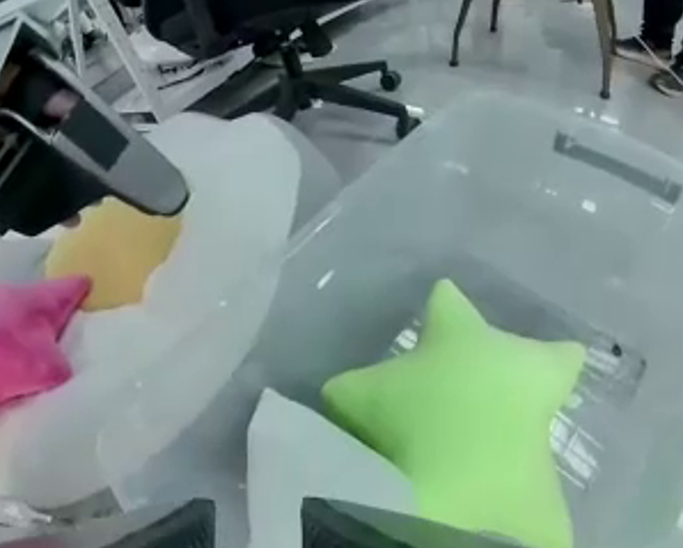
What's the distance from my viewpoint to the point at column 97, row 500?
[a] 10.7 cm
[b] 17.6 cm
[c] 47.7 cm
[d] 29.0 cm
d
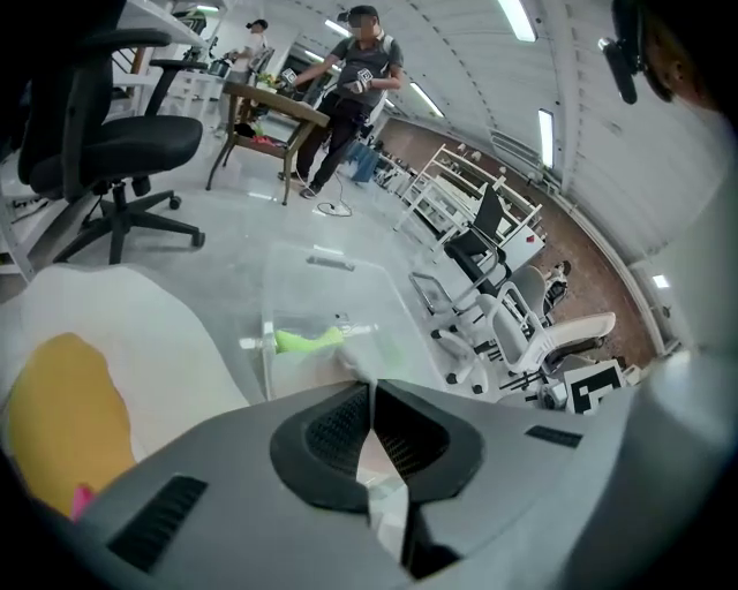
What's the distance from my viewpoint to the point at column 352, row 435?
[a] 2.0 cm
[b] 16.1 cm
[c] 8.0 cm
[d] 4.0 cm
c
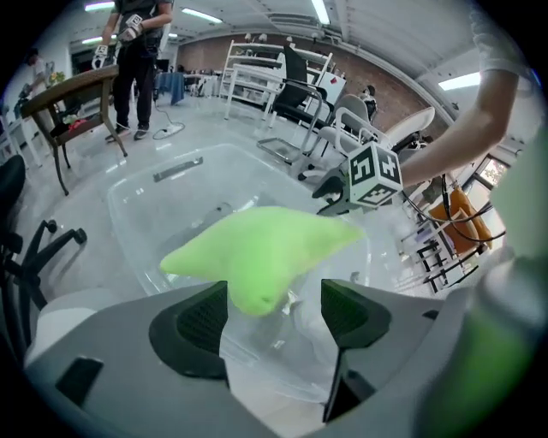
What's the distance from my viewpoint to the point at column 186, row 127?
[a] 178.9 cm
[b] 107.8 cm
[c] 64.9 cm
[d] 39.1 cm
b
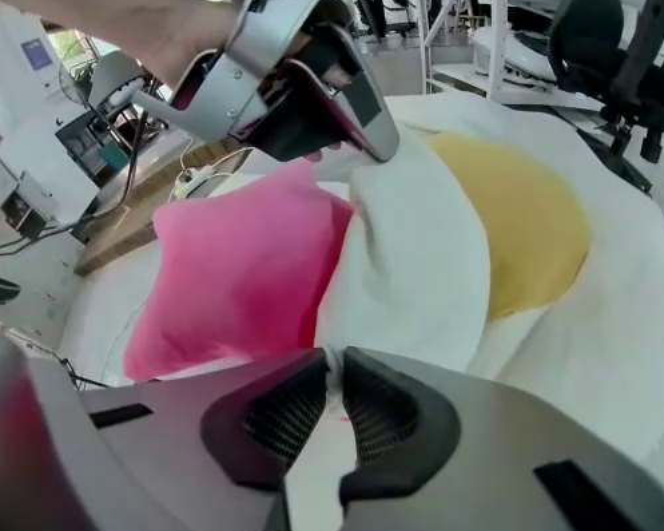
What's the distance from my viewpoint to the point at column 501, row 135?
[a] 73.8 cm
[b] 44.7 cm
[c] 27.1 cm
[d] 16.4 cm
c
